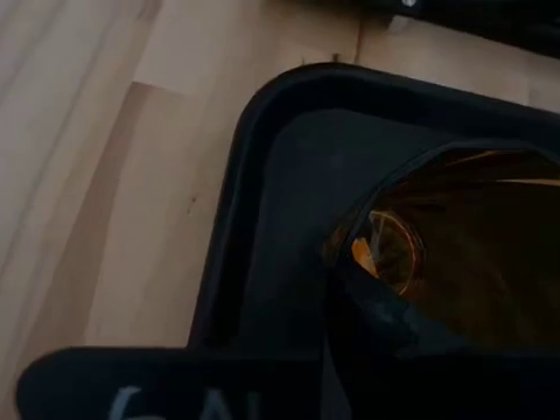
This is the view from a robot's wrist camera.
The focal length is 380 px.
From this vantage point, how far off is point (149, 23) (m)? 0.26 meters
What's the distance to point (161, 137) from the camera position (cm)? 23 centimeters
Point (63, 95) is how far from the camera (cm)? 23 centimeters
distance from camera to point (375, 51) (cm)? 28 centimeters
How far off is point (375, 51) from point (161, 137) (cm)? 17 centimeters
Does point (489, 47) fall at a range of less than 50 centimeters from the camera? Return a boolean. true
